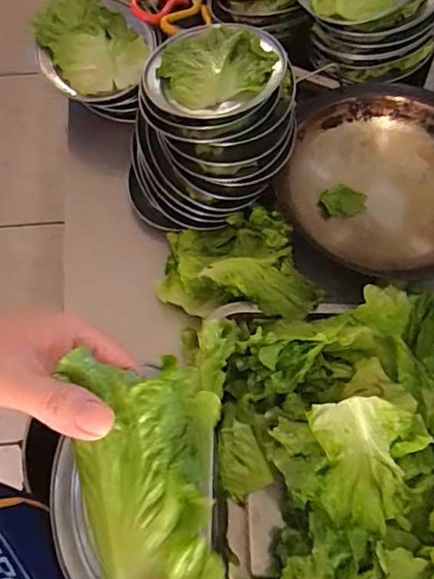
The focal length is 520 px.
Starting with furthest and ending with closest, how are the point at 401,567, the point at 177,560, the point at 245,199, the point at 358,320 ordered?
the point at 245,199 > the point at 358,320 > the point at 401,567 > the point at 177,560

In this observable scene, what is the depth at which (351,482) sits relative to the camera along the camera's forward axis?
445mm

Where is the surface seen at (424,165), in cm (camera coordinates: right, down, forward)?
(25.3, -15.4, 63.9)

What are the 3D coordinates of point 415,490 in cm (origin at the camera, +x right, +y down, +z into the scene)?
(17.1, 17.2, 47.5)

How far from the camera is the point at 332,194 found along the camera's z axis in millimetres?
631

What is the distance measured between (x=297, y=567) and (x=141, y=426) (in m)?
0.248

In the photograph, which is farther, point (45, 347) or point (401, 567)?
point (401, 567)

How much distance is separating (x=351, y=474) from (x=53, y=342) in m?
0.285

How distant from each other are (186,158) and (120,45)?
0.759ft

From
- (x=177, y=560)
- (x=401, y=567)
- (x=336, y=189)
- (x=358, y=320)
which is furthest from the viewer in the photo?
(x=336, y=189)

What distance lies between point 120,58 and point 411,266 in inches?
17.02

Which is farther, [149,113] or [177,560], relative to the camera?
[149,113]

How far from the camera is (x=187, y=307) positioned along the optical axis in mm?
554

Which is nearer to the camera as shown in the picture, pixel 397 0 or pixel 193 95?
pixel 193 95

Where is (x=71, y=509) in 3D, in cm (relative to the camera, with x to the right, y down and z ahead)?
(-13.2, 19.7, 48.1)

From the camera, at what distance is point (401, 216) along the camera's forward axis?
620mm

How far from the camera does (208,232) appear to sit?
58.2 cm

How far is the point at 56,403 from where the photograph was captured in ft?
0.848

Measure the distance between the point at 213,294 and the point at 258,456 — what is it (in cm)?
16.5

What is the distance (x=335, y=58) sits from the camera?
652 mm

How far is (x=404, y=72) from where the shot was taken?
67.1cm

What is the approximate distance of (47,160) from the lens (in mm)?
1569

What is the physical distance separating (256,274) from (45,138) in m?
1.283
